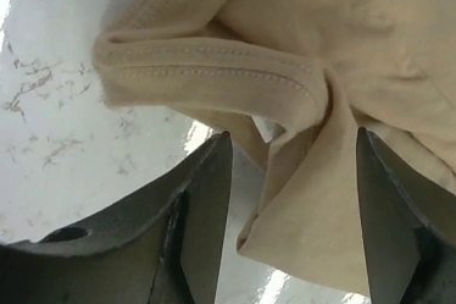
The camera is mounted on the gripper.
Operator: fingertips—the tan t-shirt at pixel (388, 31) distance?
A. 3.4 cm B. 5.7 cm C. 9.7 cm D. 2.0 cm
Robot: C
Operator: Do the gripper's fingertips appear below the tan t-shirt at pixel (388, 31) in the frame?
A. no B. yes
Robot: B
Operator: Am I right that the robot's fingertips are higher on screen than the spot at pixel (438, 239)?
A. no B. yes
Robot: B
